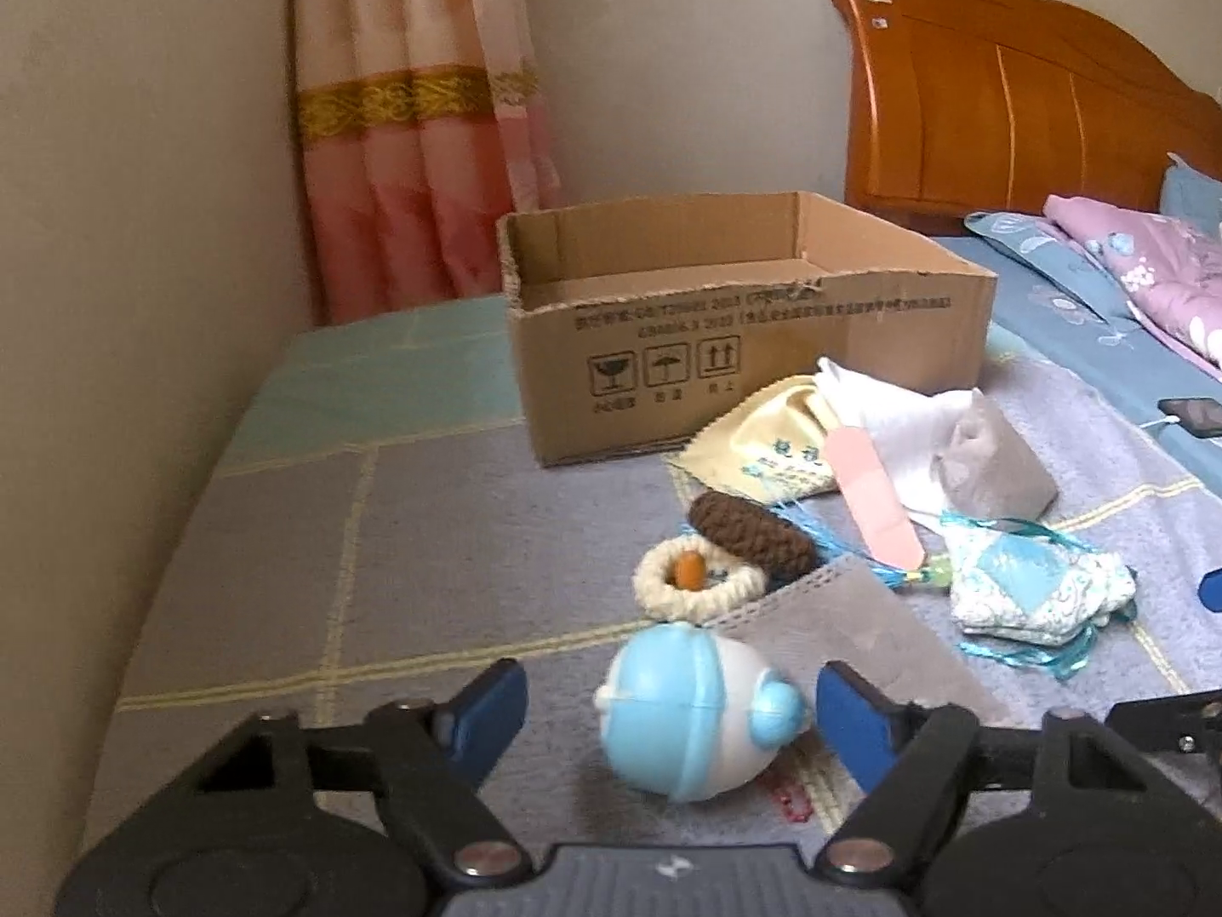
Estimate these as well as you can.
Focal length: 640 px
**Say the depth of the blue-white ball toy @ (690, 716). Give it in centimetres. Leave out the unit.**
14.0

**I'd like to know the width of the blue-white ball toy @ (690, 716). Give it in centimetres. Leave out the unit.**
4.7

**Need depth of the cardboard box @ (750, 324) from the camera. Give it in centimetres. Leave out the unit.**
26.8

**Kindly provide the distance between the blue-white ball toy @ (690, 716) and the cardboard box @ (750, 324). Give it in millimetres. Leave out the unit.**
185

